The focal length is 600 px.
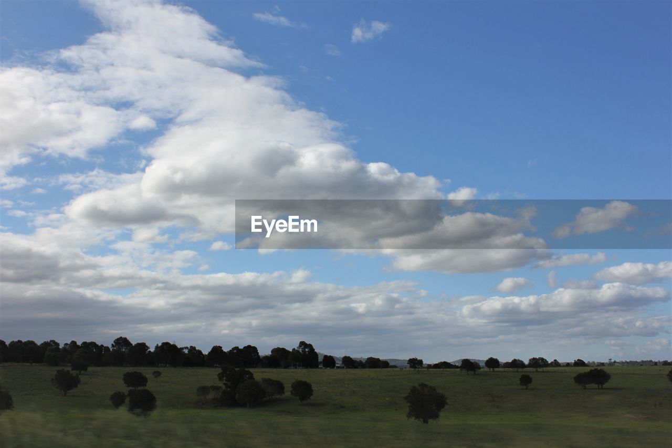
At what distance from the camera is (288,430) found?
3969 cm

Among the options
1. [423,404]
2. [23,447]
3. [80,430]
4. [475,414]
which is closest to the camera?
[23,447]

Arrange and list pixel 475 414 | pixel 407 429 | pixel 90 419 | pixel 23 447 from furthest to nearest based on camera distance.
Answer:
1. pixel 475 414
2. pixel 407 429
3. pixel 90 419
4. pixel 23 447

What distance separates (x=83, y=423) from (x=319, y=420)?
26.3 metres

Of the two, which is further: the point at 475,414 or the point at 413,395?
the point at 475,414

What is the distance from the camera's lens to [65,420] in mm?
36094

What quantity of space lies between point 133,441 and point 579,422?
4869cm

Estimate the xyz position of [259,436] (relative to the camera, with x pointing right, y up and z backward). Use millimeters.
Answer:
(-4363, -12144, -34188)

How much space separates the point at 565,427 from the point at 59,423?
3727cm

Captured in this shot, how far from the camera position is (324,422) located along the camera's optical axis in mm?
54219

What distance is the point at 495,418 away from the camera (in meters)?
65.9

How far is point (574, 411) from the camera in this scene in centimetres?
7556

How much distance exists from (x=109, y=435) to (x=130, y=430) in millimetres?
1934

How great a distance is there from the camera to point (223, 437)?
109ft

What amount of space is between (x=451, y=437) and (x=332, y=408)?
4087 cm

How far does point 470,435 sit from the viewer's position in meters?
41.6

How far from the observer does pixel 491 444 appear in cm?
3475

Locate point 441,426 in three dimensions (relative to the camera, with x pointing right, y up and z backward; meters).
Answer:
(9.08, -17.48, -51.62)

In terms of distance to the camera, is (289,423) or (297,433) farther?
(289,423)

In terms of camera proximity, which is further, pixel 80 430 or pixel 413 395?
pixel 413 395

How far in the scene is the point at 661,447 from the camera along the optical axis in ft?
114

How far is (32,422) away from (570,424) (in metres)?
44.1

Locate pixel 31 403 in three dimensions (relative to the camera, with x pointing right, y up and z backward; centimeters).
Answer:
(-3539, -2082, -6962)
